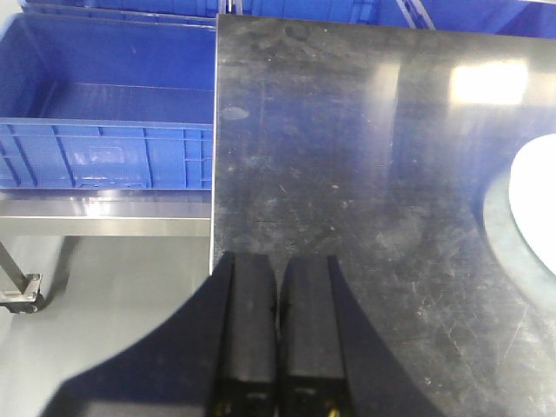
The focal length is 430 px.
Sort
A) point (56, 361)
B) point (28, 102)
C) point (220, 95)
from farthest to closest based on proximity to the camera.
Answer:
point (56, 361), point (28, 102), point (220, 95)

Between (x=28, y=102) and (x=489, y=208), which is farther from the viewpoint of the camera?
(x=28, y=102)

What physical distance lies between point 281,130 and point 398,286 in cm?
15.2

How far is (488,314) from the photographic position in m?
0.269

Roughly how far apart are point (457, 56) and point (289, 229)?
1.031ft

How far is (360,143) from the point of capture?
1.153 ft

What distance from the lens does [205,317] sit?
0.086 meters

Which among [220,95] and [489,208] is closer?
[489,208]

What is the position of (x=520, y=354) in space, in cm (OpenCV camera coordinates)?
(15.3, 10.0, 25.5)

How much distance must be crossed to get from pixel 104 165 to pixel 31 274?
55.1 cm

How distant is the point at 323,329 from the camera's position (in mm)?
86

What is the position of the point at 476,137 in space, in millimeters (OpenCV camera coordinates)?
(187, -45, 378)

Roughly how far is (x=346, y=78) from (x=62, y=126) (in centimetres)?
46.0

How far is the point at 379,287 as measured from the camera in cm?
26.9

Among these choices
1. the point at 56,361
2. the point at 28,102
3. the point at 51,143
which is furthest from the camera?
the point at 56,361

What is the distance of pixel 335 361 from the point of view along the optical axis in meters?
0.078

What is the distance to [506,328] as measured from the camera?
0.265 m

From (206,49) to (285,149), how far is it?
0.638 meters

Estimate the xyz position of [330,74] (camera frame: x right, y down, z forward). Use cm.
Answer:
(6.2, -11.0, 40.8)

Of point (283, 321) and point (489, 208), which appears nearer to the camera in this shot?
point (283, 321)

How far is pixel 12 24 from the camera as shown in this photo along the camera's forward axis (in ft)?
2.404

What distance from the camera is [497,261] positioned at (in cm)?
29.3

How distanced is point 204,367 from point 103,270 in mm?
1265
